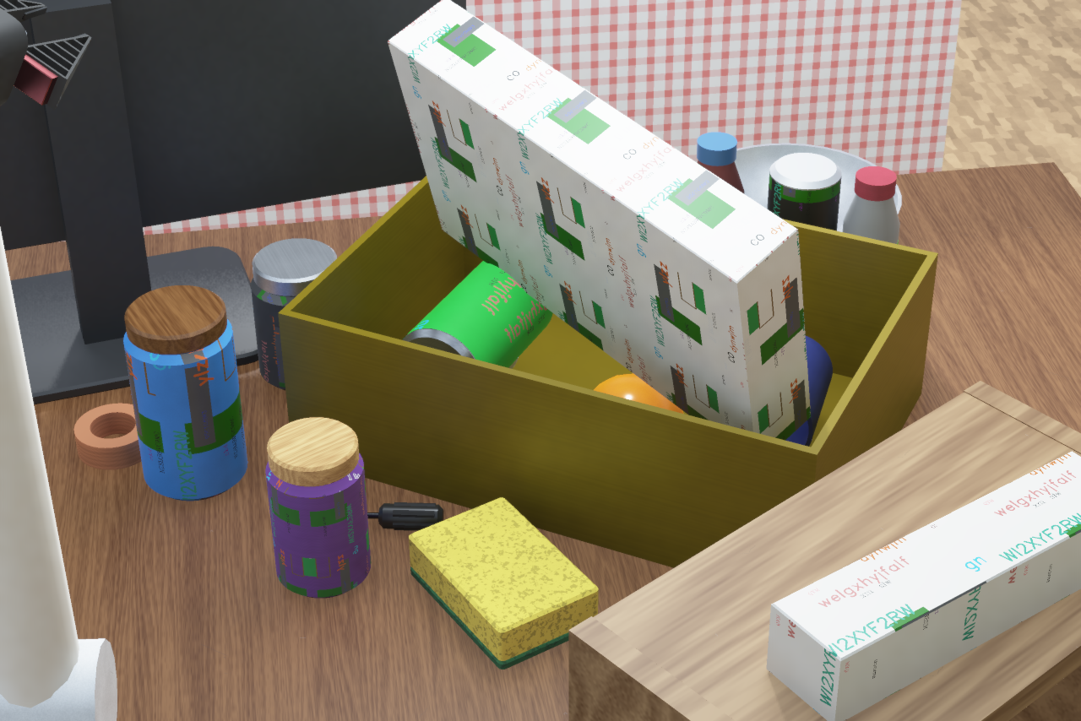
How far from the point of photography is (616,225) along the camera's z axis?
1.204 metres

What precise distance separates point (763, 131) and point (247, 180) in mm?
702

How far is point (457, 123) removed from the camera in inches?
50.78

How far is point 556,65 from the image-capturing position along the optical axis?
6.437ft

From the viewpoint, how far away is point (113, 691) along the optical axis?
3.514 ft

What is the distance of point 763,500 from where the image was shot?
123.6cm

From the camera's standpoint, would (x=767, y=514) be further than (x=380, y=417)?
No

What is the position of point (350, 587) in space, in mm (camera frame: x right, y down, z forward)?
(-122, 145, 1273)

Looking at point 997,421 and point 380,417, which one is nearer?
point 997,421

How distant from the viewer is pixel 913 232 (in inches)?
65.11

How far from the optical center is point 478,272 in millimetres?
1404

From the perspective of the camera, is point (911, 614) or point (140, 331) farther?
point (140, 331)

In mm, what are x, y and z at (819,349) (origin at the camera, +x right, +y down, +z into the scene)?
(196, -7, 1399)

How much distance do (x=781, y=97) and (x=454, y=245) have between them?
1.920 ft

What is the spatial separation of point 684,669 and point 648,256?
1.317 feet

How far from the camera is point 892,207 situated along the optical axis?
147.1 cm

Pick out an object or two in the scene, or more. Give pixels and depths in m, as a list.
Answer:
- screwdriver (408,515): 1.322 m
